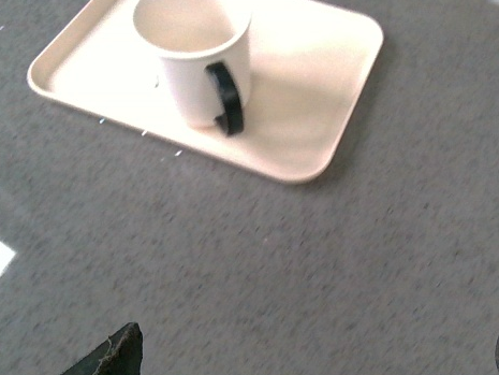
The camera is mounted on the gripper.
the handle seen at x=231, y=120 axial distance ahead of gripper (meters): 0.265
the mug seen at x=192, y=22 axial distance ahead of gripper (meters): 0.337
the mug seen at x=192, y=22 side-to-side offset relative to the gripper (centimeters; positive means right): -8.9
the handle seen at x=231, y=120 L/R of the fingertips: left
